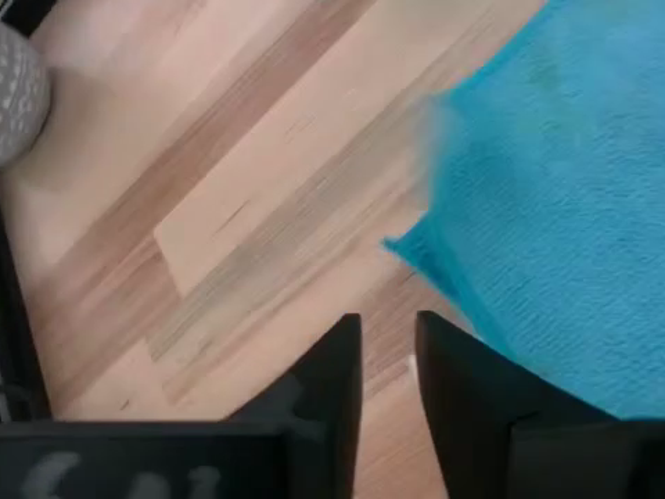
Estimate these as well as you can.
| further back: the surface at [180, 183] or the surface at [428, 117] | surface at [180, 183] |
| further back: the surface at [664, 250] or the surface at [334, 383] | surface at [664, 250] |
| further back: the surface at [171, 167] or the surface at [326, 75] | surface at [171, 167] |
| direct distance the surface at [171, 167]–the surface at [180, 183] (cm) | 1.3 |
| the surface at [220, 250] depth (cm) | 20.4 |
